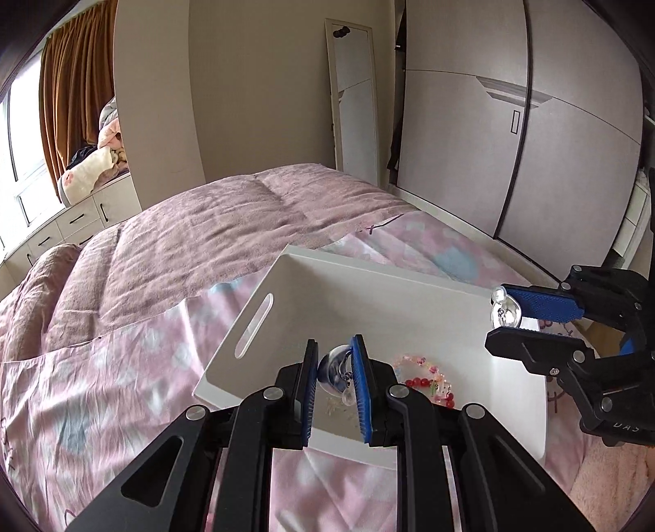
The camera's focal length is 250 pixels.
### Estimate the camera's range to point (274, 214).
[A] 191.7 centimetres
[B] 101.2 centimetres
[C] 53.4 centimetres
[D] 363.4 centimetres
C

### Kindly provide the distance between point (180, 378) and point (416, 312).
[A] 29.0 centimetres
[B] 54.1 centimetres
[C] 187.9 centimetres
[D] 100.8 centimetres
A

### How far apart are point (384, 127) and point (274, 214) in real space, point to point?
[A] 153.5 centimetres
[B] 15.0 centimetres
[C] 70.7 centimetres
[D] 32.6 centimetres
A

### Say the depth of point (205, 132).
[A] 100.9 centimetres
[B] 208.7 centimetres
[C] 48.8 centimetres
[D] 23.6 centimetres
A

